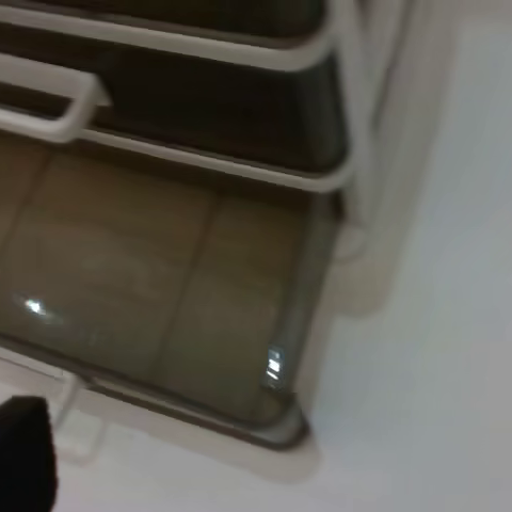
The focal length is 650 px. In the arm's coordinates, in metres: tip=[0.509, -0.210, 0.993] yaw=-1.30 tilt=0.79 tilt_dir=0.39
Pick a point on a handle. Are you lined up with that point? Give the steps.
Handle: at (75, 84)
Going straight down, the gripper lands at: (334, 488)
Error right in the image ≈ -0.121 m
Error up in the image ≈ 0.189 m
Image right, in the arm's axes = (cos(yaw), sin(yaw)) = (cos(-1.30), sin(-1.30)) = (0.267, -0.964)
Image up, in the arm's axes = (-sin(yaw), cos(yaw)) = (0.964, 0.267)
Move = error right * image right + error up * image up = -0.121 * (0.267, -0.964) + 0.189 * (0.964, 0.267) = (0.150, 0.167) m
Target = tip + move = (0.509, -0.210) + (0.150, 0.167) = (0.659, -0.043) m
Length of the move = sqrt(0.150^2 + 0.167^2) = 0.224 m
Lined up (within 0.02 m)? 0.224 >= 0.02, so no
